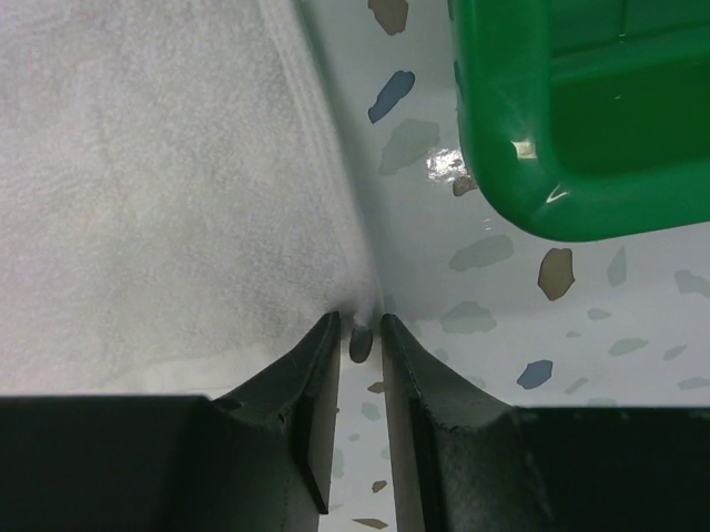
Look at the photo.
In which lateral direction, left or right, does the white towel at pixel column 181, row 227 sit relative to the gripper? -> left
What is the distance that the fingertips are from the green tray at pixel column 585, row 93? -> 9.4 centimeters
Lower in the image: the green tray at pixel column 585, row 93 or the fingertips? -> the fingertips
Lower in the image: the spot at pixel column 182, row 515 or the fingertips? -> the spot at pixel column 182, row 515
